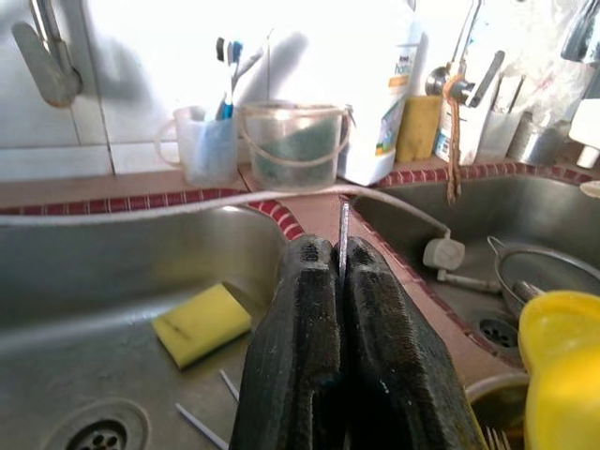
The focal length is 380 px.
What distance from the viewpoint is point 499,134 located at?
57.1 cm

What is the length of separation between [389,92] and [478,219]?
0.973 feet

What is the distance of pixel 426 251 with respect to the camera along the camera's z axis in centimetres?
56.9

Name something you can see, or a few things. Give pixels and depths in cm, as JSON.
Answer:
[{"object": "thin utensil", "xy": [344, 240], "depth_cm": 9.1}]

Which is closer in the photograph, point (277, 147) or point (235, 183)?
point (277, 147)

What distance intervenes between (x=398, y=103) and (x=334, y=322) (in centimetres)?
42.6

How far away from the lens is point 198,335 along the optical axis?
16.38 inches

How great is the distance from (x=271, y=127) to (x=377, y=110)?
0.128 m

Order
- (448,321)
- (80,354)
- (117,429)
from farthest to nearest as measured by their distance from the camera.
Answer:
(80,354), (117,429), (448,321)

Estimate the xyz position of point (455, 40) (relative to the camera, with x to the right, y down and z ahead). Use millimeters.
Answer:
(207, -247, 512)

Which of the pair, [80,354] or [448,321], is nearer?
[448,321]

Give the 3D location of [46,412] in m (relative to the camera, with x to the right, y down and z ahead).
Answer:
(-0.246, 0.182, 0.358)

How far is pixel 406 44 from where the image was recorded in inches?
16.03

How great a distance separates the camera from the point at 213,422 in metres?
0.362

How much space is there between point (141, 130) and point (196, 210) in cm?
12.4

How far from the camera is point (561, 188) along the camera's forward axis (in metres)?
0.576

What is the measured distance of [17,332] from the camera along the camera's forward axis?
399 mm

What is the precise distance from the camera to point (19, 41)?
0.302 m
